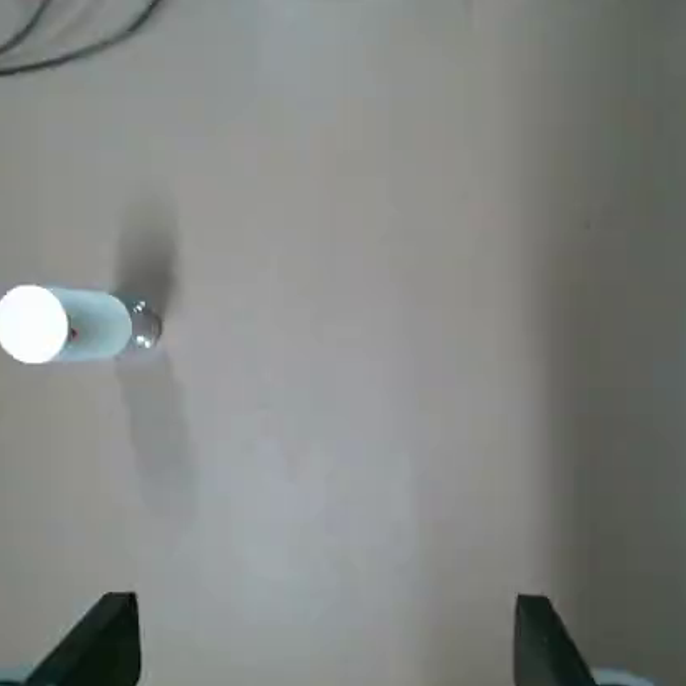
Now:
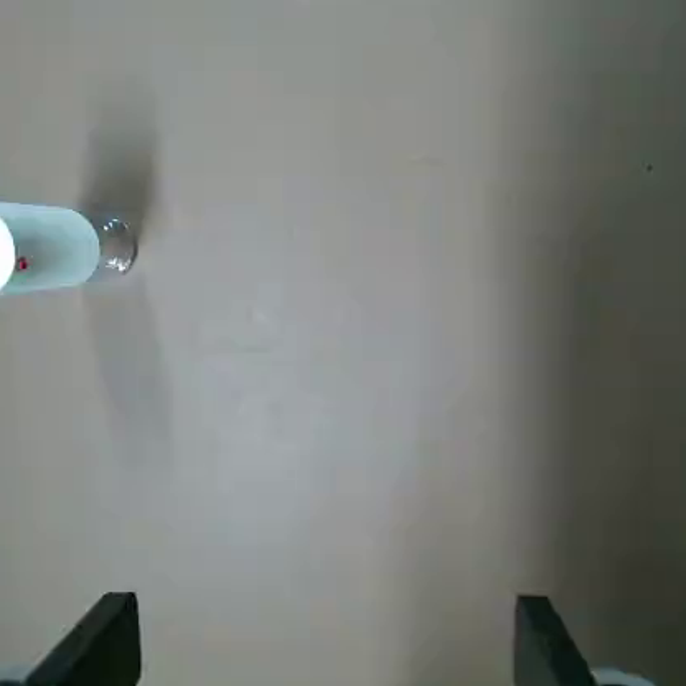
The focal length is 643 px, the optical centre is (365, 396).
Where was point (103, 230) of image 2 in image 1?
[133, 309]
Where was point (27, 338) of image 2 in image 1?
[68, 409]
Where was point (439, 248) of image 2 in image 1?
[419, 304]
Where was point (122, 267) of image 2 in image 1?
[148, 342]
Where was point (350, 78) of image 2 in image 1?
[333, 172]
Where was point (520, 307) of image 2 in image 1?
[494, 349]
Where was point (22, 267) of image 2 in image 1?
[72, 338]
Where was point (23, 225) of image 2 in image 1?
[72, 305]
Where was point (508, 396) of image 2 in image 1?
[492, 429]
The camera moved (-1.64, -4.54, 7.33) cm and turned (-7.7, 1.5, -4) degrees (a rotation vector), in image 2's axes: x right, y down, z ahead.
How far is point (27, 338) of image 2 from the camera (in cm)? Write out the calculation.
Same point in image 1: (68, 409)
Lens distortion: small
Without the rotation = (68, 409) rotated by (7.7, -1.5, 4) degrees = (48, 300)
Parallax in y = 300 − 338 = -38 px
Pixels from centre = 300 − 396 = -96 px
Depth = (focal length × move down − pixels from centre × move ahead) / parallax = (643 × (-4.54) − (-96) × 7.33) / (-38) = (-2919.22 − (-703.68)) / (-38) = -2215.54 / (-38) = 58.3 cm
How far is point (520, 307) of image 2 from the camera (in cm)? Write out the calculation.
Same point in image 1: (494, 349)
Lens distortion: small
Without the rotation = (494, 349) rotated by (7.7, -1.5, 4) degrees = (485, 270)
Parallax in y = 270 − 307 = -37 px
Pixels from centre = 270 − 396 = -126 px
Depth = (focal length × move down − pixels from centre × move ahead) / parallax = (643 × (-4.54) − (-126) × 7.33) / (-37) = (-2919.22 − (-923.58)) / (-37) = -1995.64 / (-37) = 53.9 cm
